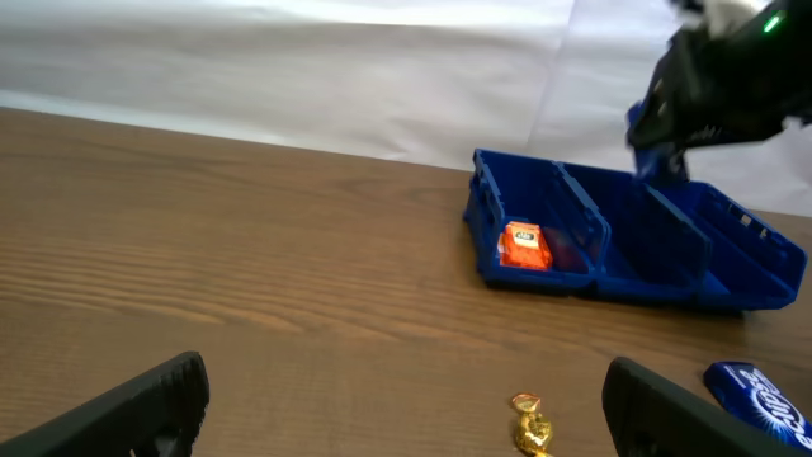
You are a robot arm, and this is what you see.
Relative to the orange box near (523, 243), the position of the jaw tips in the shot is lower.
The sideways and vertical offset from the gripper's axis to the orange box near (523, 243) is 12 cm right and 13 cm down.
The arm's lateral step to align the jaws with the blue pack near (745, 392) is 25 cm right.
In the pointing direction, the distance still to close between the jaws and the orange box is 30 cm.
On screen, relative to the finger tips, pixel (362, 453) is lower.
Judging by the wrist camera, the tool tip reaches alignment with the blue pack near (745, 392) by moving down.
